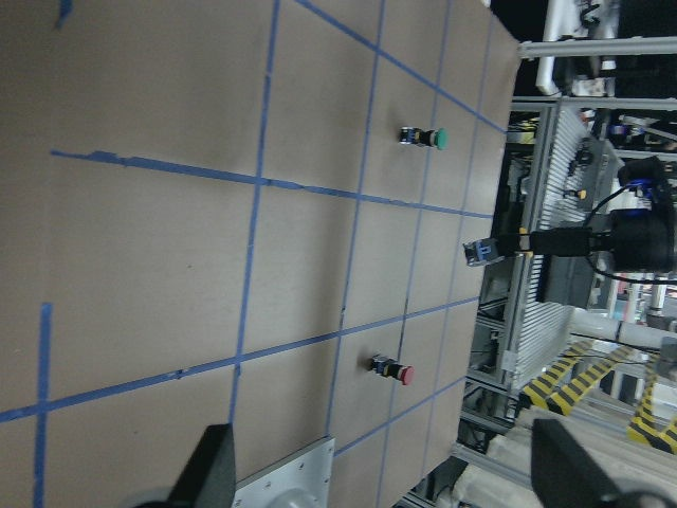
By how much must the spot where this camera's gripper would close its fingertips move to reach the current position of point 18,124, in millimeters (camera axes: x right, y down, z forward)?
(-273, -164, 234)

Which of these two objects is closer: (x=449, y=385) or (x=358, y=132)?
(x=358, y=132)

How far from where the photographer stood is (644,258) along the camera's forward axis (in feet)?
1.854

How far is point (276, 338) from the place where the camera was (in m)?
0.713

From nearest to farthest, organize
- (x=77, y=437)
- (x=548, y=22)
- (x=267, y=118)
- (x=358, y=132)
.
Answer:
(x=77, y=437)
(x=267, y=118)
(x=358, y=132)
(x=548, y=22)

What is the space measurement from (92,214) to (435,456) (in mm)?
1195

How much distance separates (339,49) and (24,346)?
1.775 ft

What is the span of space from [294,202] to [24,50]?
1.199 ft

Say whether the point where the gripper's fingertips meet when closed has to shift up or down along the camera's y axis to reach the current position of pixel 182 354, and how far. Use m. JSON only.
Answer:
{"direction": "down", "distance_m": 0.058}

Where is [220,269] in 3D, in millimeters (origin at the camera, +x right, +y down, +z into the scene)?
(-148, 16, 602)

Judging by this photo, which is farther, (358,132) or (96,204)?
(358,132)

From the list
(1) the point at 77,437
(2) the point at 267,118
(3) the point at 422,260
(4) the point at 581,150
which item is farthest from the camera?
(4) the point at 581,150

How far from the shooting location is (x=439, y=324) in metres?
1.224

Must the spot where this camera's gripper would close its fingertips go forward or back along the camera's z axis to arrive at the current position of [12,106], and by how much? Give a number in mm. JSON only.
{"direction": "forward", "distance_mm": 228}

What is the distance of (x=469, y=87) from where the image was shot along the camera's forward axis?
109.7 centimetres

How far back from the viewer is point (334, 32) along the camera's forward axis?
691 mm

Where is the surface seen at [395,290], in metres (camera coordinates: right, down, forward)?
(0.108, 0.070, 0.989)

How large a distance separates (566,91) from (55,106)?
2.040 meters

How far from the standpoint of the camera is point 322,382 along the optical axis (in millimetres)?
838

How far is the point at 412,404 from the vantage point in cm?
117.0

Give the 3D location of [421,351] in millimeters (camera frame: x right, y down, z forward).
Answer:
(189, 227, 1160)

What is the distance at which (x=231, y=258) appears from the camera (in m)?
0.612

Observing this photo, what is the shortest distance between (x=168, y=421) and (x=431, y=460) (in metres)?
0.963

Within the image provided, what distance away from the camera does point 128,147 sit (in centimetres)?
47.5

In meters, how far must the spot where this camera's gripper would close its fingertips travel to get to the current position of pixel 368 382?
0.836

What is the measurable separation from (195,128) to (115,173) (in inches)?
4.08

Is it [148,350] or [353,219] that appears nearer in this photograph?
[148,350]
